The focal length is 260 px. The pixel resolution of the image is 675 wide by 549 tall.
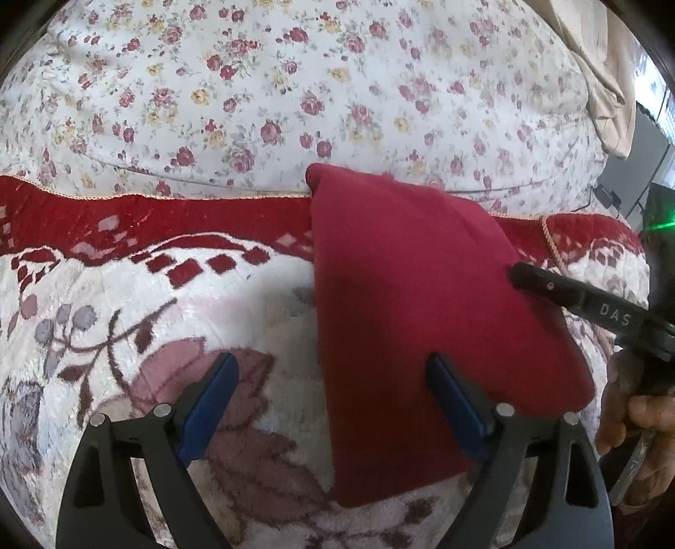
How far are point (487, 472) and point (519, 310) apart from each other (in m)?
0.127

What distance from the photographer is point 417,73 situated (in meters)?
0.265

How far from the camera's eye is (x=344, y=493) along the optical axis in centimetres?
9.5

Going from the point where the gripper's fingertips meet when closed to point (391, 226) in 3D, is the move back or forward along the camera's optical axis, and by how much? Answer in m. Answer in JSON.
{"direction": "forward", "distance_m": 0.032}

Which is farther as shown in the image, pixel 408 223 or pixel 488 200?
pixel 488 200

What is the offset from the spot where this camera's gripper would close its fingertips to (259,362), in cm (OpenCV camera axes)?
(-4.5, 1.3, 1.7)

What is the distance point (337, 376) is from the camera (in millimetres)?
117

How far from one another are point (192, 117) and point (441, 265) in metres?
0.311

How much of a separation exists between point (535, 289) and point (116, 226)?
1.274 ft

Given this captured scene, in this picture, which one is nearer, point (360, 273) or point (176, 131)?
point (360, 273)

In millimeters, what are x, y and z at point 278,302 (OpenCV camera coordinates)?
(-40, 13, 183)

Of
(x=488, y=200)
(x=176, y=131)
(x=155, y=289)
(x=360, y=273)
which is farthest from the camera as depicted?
(x=488, y=200)

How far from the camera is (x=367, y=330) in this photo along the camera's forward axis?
0.124 m

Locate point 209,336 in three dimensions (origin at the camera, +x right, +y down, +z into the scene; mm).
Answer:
(-81, 34, 153)

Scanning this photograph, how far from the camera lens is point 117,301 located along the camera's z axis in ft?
0.496

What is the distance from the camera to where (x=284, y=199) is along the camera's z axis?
29.3 centimetres

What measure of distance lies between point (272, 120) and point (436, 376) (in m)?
0.301

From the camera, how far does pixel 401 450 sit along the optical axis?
9.5cm

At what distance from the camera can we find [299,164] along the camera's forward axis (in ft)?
0.944

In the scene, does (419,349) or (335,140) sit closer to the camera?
(419,349)

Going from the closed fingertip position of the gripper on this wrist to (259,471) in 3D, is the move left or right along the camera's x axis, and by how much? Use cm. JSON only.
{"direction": "left", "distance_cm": 3.8}

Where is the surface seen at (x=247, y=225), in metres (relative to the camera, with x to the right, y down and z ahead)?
(-0.087, -0.059, 0.247)

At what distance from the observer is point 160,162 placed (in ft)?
0.801

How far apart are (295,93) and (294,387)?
0.304 meters

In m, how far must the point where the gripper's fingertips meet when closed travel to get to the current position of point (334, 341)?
0.007

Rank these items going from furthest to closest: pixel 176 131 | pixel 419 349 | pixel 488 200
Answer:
1. pixel 488 200
2. pixel 176 131
3. pixel 419 349

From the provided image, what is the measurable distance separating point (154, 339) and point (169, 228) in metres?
0.138
